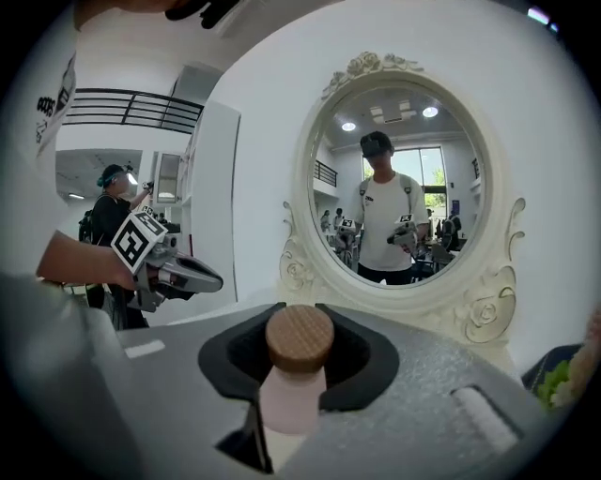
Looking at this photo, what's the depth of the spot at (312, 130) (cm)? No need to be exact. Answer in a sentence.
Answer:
The camera sees the spot at (312, 130) at a depth of 37 cm.
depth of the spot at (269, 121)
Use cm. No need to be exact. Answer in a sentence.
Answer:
The camera is separated from the spot at (269, 121) by 54 cm.
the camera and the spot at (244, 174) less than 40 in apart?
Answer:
Yep
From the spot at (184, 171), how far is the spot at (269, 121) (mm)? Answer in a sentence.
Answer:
Taking depth into account, the spot at (184, 171) and the spot at (269, 121) are 1035 mm apart.
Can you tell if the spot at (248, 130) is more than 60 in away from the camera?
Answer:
Nope
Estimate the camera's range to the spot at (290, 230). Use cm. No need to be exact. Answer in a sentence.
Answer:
The spot at (290, 230) is at a depth of 47 cm.
